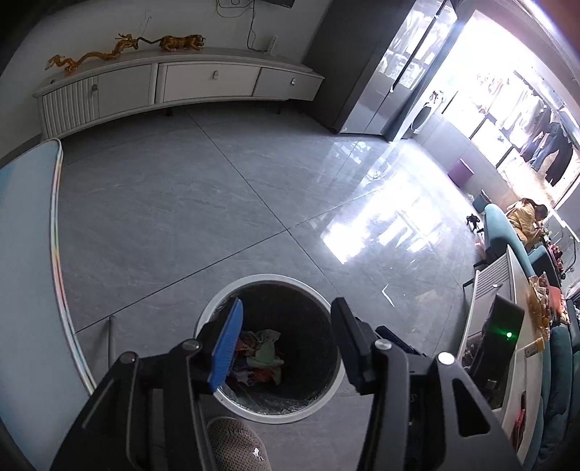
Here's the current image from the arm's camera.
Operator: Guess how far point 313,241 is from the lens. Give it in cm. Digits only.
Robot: 83.7
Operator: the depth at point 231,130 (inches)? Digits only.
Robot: 43.3
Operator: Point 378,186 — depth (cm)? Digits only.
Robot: 131.5
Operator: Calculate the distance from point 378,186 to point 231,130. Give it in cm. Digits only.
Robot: 95.6
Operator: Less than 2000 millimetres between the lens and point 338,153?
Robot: yes
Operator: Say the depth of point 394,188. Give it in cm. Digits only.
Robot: 140.6
